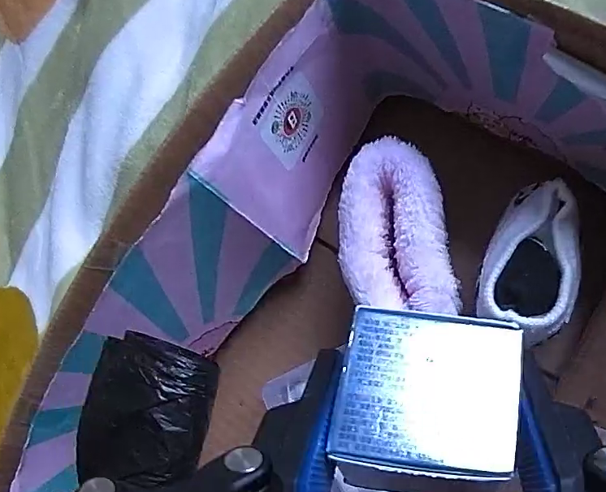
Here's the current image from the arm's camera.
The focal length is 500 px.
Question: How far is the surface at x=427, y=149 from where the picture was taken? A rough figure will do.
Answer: Approx. 22 cm.

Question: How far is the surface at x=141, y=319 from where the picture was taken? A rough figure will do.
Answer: Approx. 18 cm.

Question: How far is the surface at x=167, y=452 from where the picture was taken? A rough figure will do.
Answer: Approx. 13 cm.

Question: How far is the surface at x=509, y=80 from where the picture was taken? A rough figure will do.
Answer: Approx. 16 cm.

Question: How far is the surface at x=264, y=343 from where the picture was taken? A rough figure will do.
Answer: Approx. 22 cm.

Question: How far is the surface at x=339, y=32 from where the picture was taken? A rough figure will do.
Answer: Approx. 18 cm.

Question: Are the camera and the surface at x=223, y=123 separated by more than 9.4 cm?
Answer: Yes.

